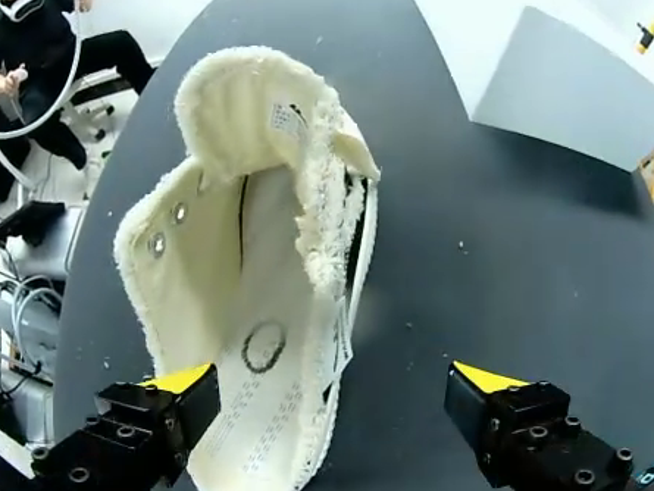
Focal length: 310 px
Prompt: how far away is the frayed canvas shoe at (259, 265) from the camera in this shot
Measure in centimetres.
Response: 18.8cm

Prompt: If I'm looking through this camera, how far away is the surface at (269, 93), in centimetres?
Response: 10.6cm

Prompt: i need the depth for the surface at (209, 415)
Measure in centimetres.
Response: 9.7cm

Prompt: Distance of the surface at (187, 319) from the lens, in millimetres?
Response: 136mm

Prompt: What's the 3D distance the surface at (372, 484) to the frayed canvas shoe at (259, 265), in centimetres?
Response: 15.4cm

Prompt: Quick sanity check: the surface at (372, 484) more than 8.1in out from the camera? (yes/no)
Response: No

